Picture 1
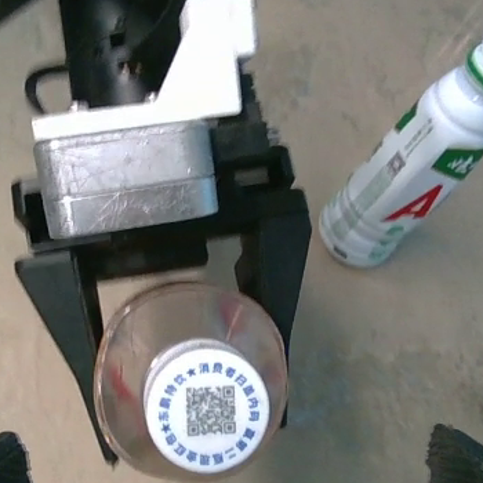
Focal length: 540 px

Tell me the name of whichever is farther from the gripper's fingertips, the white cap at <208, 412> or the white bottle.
The white bottle

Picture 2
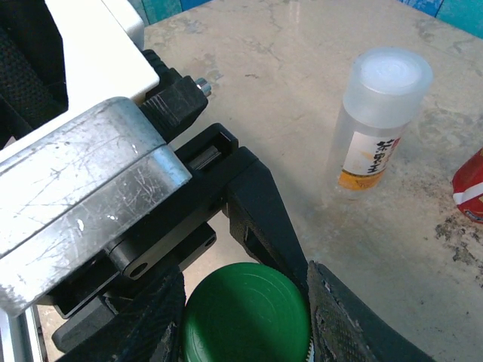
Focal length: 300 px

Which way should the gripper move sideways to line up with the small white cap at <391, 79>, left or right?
Right

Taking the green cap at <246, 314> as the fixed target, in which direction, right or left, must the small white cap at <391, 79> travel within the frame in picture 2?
Left

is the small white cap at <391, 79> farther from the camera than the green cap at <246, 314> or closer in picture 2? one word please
Farther

